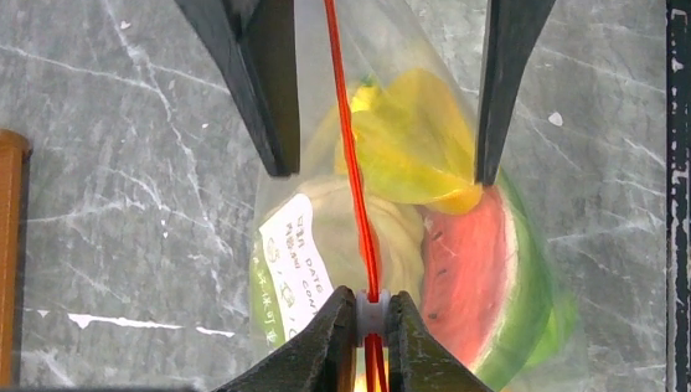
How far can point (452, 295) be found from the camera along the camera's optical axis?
21.3cm

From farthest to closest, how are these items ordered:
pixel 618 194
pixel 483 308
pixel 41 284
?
pixel 41 284 → pixel 618 194 → pixel 483 308

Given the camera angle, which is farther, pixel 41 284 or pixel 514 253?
pixel 41 284

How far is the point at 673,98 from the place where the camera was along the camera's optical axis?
0.348 m

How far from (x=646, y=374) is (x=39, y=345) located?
0.440 m

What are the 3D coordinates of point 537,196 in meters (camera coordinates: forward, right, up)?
(0.355, 0.132, 0.000)

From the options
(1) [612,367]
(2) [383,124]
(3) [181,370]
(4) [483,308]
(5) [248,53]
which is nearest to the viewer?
(5) [248,53]

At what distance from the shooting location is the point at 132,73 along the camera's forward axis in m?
0.492

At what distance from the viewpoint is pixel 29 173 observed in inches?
19.27

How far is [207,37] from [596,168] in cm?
29.8

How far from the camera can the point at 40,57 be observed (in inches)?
20.87

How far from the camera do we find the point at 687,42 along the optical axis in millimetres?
357

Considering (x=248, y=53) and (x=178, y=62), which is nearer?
(x=248, y=53)

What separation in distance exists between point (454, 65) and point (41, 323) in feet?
1.242

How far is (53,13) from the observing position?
544mm

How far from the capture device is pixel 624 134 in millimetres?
351

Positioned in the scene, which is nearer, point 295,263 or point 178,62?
point 295,263

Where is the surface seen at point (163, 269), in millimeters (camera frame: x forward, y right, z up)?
(421, -138, -57)

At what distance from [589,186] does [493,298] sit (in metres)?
0.183

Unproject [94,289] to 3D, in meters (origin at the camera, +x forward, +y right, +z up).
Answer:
(0.433, -0.194, -0.074)

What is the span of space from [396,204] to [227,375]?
222 mm

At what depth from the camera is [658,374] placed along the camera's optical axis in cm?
29.9

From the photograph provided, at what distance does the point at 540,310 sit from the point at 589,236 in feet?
0.478
